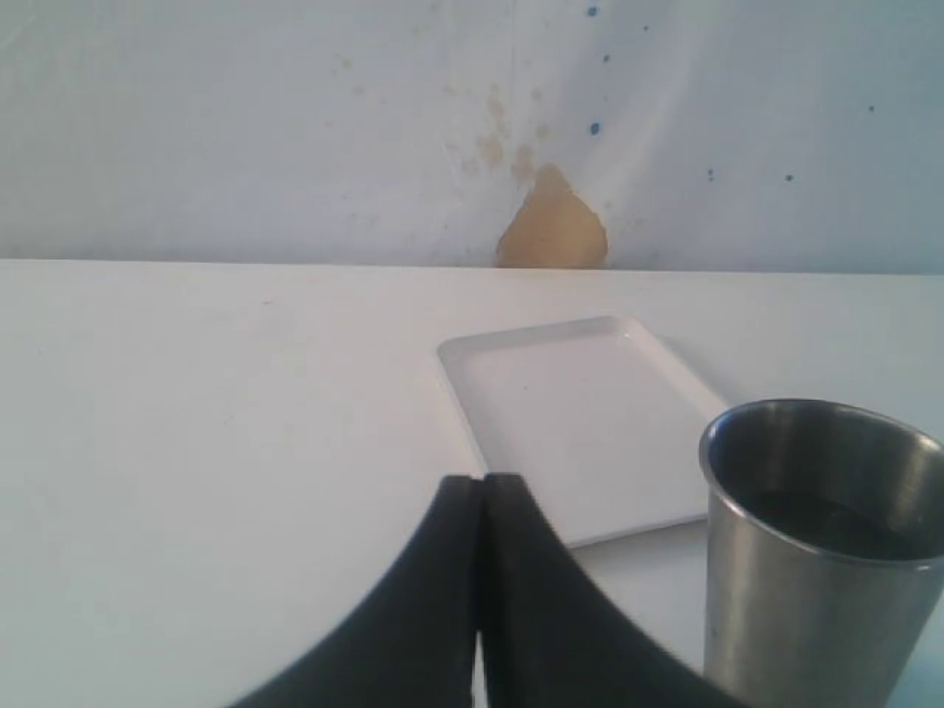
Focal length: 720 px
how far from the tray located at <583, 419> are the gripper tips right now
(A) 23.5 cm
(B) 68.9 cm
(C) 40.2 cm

C

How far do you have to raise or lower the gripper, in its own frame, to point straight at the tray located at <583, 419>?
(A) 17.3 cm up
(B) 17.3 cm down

B

